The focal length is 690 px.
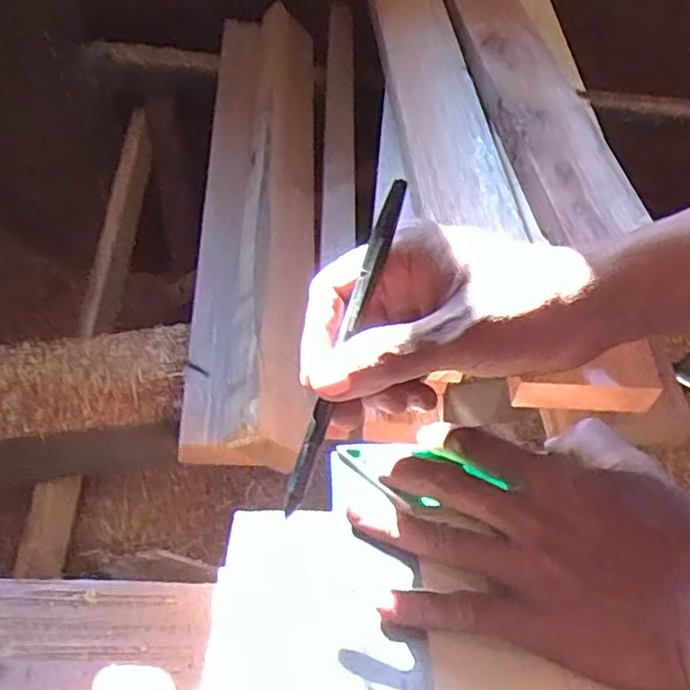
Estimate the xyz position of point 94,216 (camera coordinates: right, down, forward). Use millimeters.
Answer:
(-494, -254, 1354)

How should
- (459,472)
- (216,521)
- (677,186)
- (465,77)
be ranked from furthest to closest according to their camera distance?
(677,186) → (216,521) → (465,77) → (459,472)

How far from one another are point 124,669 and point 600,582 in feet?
0.937

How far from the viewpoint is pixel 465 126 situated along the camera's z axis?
60.4 centimetres

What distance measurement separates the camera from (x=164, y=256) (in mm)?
1328

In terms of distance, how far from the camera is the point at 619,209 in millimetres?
545

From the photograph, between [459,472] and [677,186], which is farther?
[677,186]

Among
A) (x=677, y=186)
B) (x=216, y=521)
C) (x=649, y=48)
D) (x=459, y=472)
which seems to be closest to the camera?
(x=459, y=472)

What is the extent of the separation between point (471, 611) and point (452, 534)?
0.118 ft

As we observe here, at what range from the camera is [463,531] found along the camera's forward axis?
315 mm

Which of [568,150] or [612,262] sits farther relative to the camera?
[568,150]

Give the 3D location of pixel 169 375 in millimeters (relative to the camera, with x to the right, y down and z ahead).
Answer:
(-163, 28, 638)

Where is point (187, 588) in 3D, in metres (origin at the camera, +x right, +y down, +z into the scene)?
(-0.104, 0.161, 0.453)

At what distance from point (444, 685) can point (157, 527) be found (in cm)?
55.7

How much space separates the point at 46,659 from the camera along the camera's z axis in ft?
1.357

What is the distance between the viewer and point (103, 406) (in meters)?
0.633

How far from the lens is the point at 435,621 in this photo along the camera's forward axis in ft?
0.965

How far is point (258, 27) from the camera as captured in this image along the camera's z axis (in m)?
1.013

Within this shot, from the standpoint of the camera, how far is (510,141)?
61.5 cm

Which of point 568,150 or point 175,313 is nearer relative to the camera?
point 568,150

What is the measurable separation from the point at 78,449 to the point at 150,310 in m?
0.662

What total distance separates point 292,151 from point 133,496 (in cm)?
47.1

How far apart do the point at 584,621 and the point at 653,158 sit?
1169 millimetres
